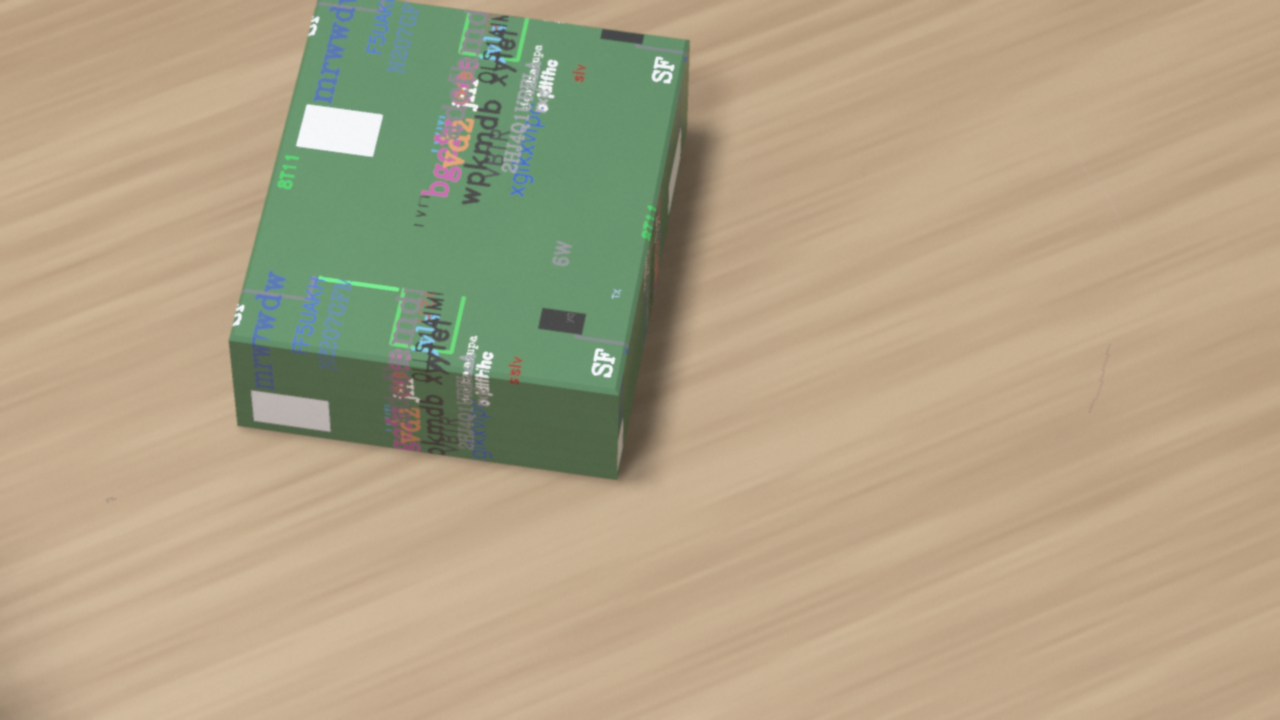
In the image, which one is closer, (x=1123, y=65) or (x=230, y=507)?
(x=230, y=507)

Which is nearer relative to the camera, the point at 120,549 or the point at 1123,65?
the point at 120,549

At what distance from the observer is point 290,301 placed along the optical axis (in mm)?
856

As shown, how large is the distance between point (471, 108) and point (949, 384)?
10.3 cm

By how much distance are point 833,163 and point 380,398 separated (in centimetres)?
11.0

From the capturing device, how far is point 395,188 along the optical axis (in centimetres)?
87.1

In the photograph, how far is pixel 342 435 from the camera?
2.858 ft

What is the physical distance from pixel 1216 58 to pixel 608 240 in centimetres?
14.0

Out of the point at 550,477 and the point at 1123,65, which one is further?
the point at 1123,65

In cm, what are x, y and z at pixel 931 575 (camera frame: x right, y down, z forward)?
(5.3, 3.9, 85.9)

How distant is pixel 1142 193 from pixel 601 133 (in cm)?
10.9

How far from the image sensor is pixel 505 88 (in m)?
0.885

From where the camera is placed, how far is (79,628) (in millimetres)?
850

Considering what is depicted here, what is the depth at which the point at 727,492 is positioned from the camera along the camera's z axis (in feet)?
2.849

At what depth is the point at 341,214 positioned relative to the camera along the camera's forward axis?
867 millimetres

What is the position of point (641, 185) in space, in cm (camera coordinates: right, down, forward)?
(0.0, -3.2, 87.2)

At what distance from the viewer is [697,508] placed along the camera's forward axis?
2.842 feet
